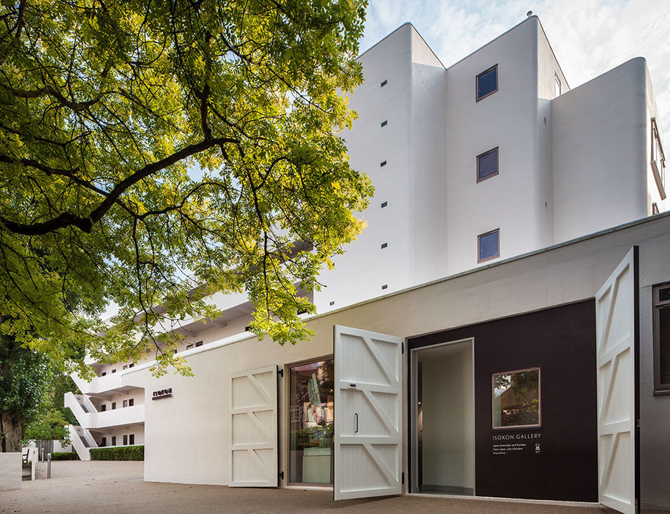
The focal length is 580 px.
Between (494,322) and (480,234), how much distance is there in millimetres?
7309

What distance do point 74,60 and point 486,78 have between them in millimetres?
11449

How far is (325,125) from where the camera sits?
7.85 meters

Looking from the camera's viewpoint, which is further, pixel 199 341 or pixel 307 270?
pixel 199 341

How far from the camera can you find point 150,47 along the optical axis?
7414 millimetres

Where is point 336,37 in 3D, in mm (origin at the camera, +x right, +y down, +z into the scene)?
(18, -2211, 5883)

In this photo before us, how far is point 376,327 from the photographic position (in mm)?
10219

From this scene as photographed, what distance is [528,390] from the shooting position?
307 inches

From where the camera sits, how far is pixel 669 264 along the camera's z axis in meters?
6.61

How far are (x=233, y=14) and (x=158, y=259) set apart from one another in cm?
560

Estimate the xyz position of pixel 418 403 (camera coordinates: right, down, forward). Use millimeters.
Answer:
(1389, 2447, 9766)

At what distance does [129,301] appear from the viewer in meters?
10.5

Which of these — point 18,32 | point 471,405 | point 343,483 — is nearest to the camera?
point 18,32

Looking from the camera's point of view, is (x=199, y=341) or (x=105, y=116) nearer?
(x=105, y=116)

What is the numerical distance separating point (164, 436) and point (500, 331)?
1104 cm

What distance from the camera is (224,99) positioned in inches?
267

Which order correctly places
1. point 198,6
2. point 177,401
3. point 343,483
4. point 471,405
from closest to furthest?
point 198,6
point 343,483
point 471,405
point 177,401

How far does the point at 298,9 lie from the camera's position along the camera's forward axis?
219 inches

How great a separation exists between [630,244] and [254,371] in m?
8.01

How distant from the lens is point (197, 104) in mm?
6715

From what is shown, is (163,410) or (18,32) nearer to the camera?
(18,32)

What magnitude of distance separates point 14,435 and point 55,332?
11597mm

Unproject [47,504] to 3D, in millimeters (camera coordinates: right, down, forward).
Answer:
(-5248, 4519, 10672)
